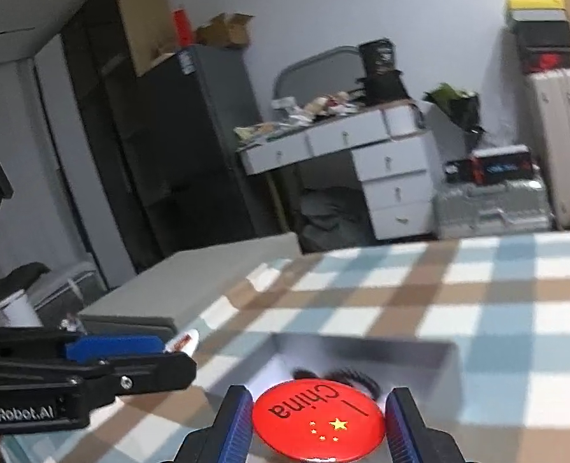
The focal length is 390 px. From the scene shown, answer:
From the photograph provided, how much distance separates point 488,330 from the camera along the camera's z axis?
13.70 inches

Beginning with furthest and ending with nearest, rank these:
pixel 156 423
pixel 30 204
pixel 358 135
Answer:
1. pixel 30 204
2. pixel 358 135
3. pixel 156 423

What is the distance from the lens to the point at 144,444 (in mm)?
344

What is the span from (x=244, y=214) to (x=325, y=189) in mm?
497

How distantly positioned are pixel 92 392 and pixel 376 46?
71.40 inches

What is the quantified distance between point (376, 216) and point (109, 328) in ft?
4.688

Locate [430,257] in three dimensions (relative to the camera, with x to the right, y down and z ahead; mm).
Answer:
(226, 37, 585)

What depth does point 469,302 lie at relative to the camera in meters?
0.414

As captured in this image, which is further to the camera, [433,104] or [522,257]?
[433,104]

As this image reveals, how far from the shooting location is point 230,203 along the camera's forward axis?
2.217 metres

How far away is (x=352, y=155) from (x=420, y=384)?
1.615 metres

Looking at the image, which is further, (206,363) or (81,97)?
(81,97)

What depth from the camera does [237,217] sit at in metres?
2.232

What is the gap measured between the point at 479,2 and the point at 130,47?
208.2 centimetres

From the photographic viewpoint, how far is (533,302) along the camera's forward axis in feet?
1.194

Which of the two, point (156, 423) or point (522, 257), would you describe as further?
point (522, 257)

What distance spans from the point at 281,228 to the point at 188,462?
88.87 inches

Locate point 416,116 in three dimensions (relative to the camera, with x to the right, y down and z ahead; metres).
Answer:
(0.604, -0.561, 1.741)

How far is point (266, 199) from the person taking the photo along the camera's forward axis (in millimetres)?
2307

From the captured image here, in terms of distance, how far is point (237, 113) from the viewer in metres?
2.274

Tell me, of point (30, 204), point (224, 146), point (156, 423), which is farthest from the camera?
point (30, 204)

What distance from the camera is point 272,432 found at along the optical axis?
0.107m

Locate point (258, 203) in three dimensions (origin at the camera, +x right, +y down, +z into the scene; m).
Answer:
(-0.154, -0.162, 2.260)
